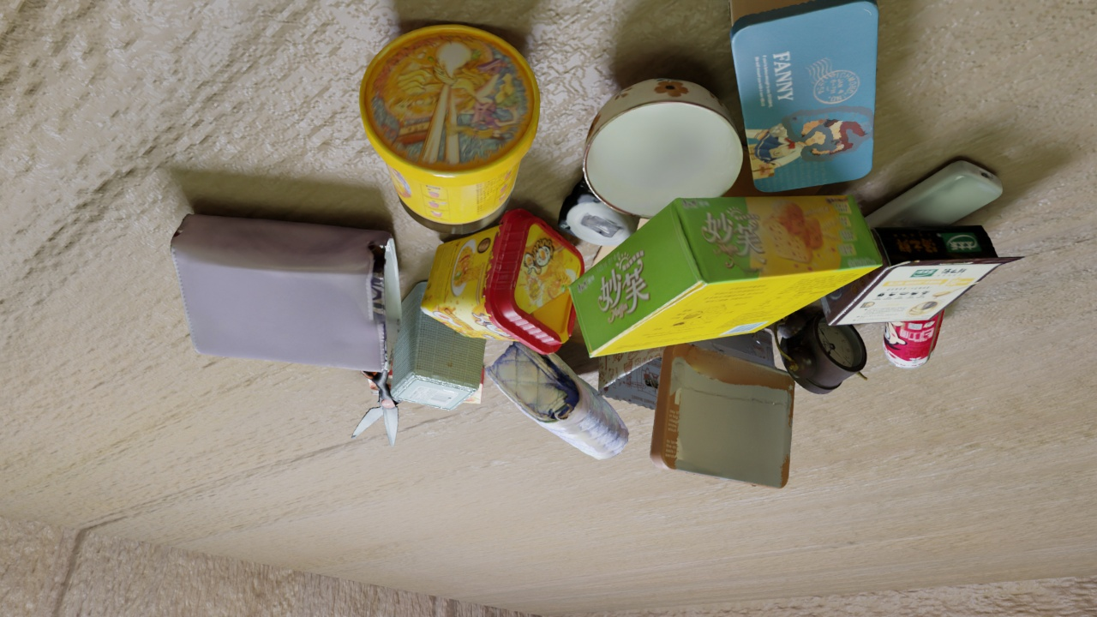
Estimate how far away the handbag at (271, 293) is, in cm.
77.5
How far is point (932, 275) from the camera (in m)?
0.668
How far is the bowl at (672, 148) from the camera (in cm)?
57.8
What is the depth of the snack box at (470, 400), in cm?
106.3
